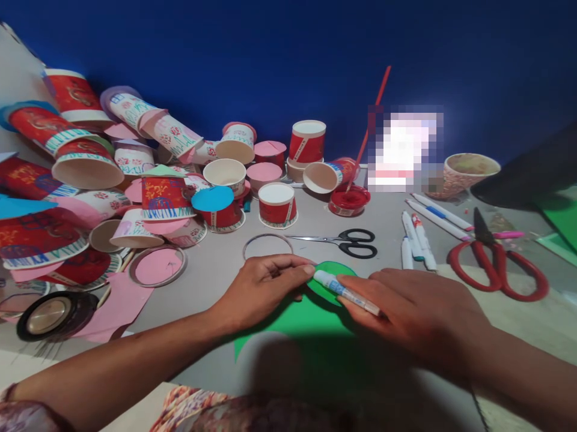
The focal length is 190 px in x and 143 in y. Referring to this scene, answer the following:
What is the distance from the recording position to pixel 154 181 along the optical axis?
9.50 inches

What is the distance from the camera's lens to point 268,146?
1.150 ft

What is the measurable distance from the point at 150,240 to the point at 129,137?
0.240 m

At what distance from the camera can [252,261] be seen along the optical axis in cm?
21.3

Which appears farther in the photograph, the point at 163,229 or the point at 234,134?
the point at 234,134

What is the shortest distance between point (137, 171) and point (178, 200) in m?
0.120

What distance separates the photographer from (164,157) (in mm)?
374

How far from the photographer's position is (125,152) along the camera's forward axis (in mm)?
295

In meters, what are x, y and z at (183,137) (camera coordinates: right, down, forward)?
(-0.170, -0.170, 0.299)

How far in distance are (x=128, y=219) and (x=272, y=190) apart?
0.228 m

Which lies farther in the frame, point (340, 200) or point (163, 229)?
point (340, 200)

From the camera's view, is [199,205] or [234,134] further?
[234,134]

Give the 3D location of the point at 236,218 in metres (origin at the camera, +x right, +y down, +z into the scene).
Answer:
(-0.087, 0.004, 0.311)

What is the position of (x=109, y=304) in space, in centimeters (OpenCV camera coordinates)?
(-25.0, 16.5, 24.6)

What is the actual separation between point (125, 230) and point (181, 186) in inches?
4.70

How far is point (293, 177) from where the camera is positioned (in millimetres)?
401

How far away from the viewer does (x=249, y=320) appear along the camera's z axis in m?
0.170

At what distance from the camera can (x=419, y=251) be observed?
30.1 cm

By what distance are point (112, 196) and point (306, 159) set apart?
0.328m

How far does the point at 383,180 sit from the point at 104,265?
1.648 ft

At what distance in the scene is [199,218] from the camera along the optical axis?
31.2 centimetres
